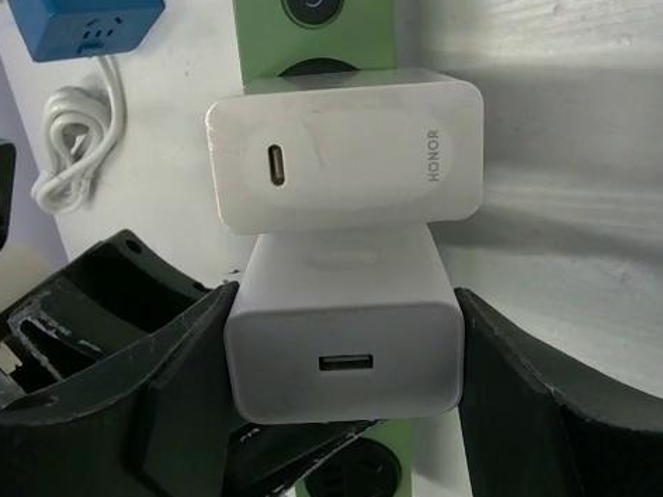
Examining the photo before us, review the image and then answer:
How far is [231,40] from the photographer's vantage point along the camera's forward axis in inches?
10.13

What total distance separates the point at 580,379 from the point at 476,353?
0.031m

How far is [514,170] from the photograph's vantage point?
0.169 metres

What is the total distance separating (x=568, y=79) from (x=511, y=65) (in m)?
0.018

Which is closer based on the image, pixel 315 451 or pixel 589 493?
pixel 589 493

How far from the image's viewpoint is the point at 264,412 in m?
0.125

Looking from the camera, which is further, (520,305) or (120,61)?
(120,61)

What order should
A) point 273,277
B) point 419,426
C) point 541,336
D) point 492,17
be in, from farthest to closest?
point 419,426
point 541,336
point 492,17
point 273,277

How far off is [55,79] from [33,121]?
4.62 inches

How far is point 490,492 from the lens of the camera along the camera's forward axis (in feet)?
0.338

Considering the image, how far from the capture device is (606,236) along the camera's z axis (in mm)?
154

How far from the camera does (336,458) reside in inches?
8.08

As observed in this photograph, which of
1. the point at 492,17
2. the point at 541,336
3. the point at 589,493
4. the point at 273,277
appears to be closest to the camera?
the point at 589,493

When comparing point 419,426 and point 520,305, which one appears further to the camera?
point 419,426

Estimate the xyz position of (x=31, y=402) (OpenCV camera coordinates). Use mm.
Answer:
(-41, 21, 77)

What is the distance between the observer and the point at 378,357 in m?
0.120

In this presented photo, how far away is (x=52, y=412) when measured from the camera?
0.069 metres

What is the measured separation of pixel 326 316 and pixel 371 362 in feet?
0.051

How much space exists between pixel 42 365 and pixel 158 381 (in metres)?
0.102

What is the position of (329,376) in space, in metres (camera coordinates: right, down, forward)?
(0.000, 0.028, 0.122)

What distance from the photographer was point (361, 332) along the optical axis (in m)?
0.118

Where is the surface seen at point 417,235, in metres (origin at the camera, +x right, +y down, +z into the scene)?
(0.023, -0.004, 0.149)

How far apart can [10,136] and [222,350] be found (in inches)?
23.60
